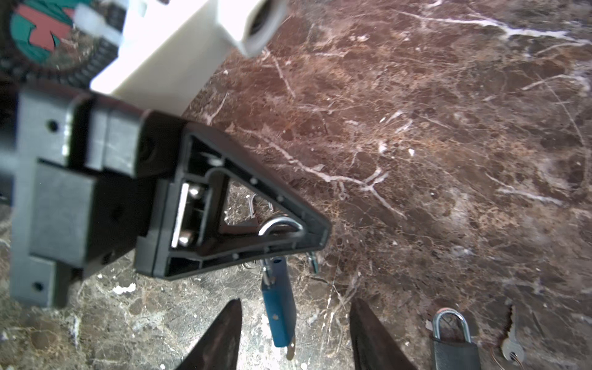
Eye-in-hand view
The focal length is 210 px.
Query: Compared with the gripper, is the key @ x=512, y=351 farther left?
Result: No
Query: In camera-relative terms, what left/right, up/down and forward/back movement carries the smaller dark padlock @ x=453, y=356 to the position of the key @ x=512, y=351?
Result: Right by 4.8 cm / up by 0.3 cm / forward by 0.1 cm
